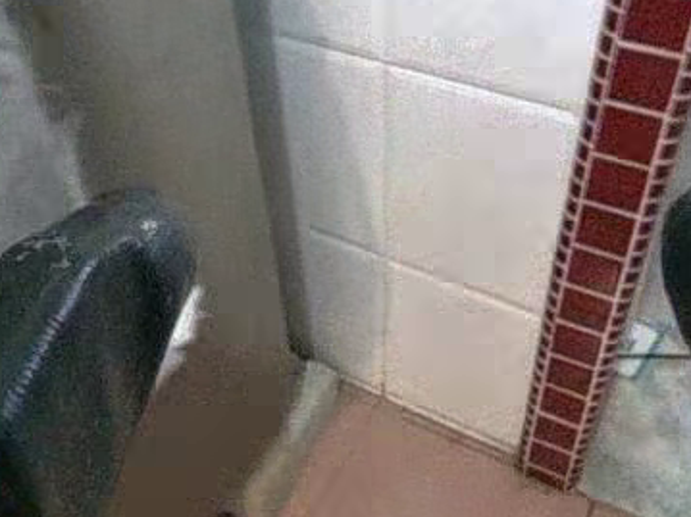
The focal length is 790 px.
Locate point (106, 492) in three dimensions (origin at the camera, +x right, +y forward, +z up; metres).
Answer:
(-0.024, 0.083, -0.024)

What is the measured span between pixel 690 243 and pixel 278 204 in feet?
2.461

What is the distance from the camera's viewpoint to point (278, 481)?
0.865 m

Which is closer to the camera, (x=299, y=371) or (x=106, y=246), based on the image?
(x=106, y=246)

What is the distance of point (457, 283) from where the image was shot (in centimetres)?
77.5

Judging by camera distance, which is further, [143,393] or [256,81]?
[256,81]

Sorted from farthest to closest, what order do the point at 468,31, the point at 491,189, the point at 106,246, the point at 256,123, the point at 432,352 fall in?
1. the point at 432,352
2. the point at 256,123
3. the point at 491,189
4. the point at 468,31
5. the point at 106,246

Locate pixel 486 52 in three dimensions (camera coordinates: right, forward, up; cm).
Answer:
(10.6, 58.0, 15.6)

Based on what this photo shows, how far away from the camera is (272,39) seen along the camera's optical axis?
0.681 metres

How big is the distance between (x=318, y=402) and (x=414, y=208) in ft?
1.022

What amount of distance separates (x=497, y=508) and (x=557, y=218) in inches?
15.15

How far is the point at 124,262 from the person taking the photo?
3.17 inches

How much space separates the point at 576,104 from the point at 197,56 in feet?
0.910

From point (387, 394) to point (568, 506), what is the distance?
0.777 ft

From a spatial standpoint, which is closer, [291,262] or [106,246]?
[106,246]

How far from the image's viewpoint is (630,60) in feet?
1.700

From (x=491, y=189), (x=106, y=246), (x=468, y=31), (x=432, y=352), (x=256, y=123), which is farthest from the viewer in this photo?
(x=432, y=352)

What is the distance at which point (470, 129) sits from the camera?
2.085ft

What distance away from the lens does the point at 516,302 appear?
0.749m

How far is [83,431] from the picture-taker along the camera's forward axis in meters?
0.074

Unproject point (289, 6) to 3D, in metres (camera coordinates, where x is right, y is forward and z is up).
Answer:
(-0.047, 0.647, 0.212)

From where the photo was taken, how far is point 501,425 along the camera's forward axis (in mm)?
888

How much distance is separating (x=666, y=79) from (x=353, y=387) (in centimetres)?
58.5
